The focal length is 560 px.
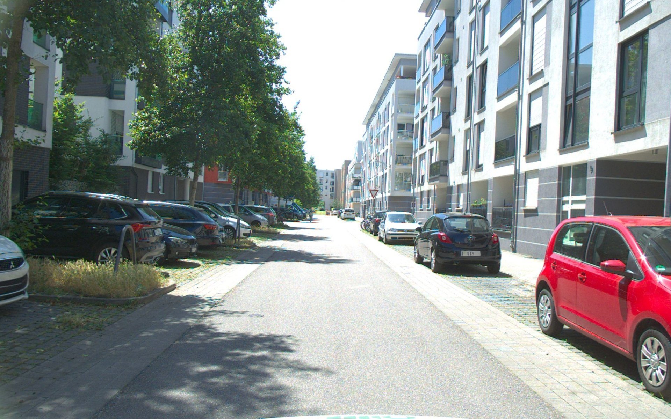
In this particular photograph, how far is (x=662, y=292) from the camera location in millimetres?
4911

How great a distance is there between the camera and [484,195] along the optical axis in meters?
29.4

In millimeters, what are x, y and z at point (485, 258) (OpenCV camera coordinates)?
(3545, 1233, 13878)

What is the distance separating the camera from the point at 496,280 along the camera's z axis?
12633mm

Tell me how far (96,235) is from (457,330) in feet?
24.5

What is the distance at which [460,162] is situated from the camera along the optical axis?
31.9 metres

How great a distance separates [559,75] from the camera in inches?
741

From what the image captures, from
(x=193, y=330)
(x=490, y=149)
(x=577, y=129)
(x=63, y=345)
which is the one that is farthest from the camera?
(x=490, y=149)

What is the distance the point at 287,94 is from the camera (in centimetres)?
3568

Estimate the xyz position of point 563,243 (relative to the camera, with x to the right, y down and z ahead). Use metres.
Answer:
(2.81, 0.45, 7.14)

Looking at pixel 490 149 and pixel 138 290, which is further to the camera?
pixel 490 149

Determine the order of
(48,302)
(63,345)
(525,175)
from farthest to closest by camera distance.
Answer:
(525,175)
(48,302)
(63,345)

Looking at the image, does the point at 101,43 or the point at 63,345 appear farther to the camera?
the point at 101,43

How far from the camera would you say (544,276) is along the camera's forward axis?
292 inches

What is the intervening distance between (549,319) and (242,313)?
415cm

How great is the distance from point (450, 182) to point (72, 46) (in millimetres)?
27495

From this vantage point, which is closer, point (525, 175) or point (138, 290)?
point (138, 290)

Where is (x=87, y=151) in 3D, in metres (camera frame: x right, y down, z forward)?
(-13.32, -2.73, 29.68)

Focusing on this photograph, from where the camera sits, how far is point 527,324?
7684 mm

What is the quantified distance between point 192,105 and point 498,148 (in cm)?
1346

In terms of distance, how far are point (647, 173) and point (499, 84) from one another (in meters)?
10.6

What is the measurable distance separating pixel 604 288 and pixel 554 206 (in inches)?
537

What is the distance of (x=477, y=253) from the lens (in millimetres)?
13821
